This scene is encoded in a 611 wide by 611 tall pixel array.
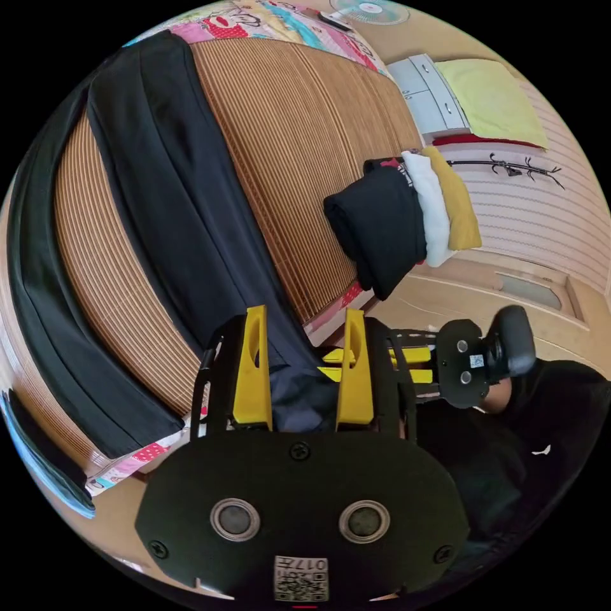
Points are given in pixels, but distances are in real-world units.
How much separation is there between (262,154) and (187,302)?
0.333m

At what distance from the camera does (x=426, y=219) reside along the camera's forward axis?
0.456 meters

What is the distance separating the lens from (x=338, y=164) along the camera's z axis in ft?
1.275

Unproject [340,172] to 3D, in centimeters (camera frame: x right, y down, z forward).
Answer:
(8.9, -38.3, 40.2)

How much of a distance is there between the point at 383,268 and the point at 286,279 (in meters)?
0.275

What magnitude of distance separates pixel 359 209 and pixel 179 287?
0.414 metres

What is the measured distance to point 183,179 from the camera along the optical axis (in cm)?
21.4

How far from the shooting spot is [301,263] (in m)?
0.415

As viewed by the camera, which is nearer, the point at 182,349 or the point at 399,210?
the point at 182,349

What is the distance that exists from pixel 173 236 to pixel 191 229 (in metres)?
0.033

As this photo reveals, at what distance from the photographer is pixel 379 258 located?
17.76 inches

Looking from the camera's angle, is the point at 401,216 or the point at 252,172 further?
the point at 401,216

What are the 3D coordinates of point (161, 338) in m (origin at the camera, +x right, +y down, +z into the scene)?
(-0.280, 0.051, 0.271)

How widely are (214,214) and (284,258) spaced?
17.7cm

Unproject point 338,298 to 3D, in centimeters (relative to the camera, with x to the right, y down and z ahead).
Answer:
(8.9, -3.6, 51.6)

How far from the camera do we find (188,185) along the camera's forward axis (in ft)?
0.729

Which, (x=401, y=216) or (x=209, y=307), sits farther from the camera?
(x=401, y=216)

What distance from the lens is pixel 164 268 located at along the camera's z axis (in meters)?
0.240

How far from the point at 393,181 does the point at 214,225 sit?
479 mm

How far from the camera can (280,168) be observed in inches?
12.39

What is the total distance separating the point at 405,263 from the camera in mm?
512
